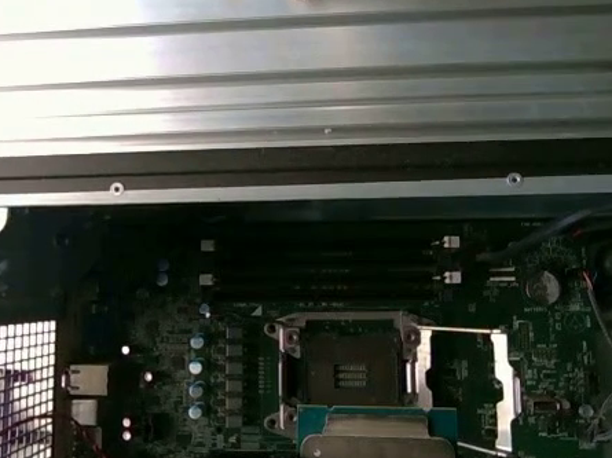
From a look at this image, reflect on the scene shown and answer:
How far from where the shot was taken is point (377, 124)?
0.358m

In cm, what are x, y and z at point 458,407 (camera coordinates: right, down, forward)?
(8.9, 10.4, 31.6)

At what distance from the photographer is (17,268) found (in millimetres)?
234

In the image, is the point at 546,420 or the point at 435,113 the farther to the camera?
the point at 435,113

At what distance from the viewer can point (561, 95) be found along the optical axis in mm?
349

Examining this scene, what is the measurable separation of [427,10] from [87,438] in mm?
342

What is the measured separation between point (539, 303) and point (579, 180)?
15.4 centimetres

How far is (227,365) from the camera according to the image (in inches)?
12.76

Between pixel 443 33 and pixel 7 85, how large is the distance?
308mm

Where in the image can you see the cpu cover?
(502, 387)

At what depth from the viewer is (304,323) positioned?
32.8cm

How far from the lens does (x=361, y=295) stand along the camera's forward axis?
1.073 feet

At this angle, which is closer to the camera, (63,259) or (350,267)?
(63,259)

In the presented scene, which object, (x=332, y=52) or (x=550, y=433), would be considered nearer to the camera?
(x=550, y=433)

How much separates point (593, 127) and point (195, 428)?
1.023 feet

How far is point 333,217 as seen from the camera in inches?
12.83

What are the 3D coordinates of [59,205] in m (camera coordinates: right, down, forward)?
(-0.089, -0.008, 0.196)

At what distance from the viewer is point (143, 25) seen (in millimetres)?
381
